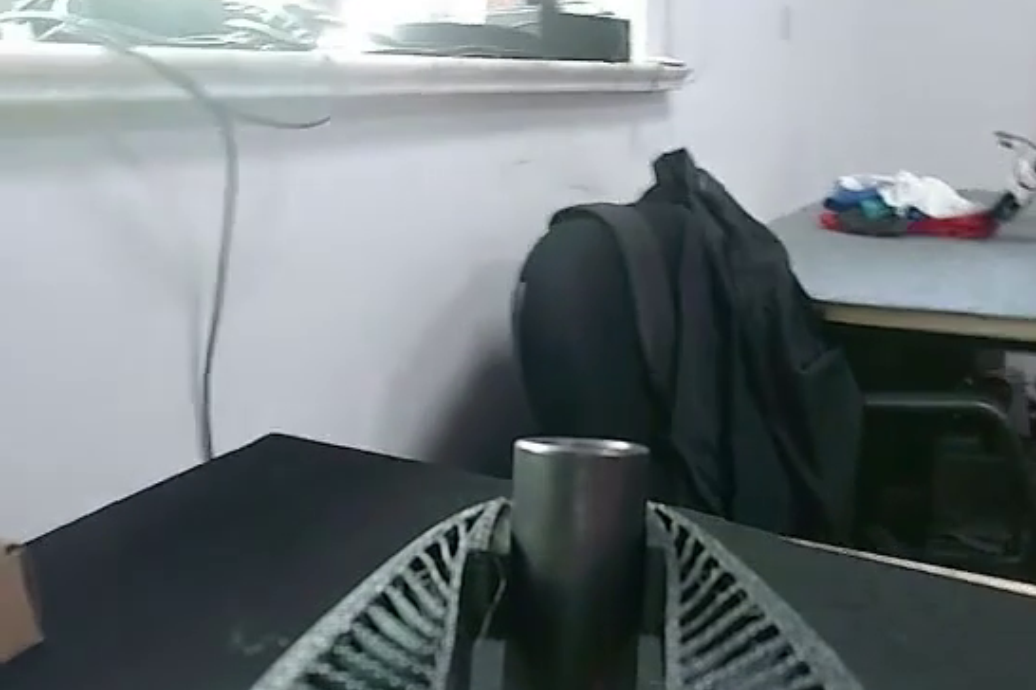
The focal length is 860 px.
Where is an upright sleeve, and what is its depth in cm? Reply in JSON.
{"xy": [575, 592], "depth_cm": 12.3}
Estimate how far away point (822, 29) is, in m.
1.71
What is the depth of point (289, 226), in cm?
62.7
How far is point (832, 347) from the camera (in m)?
0.92
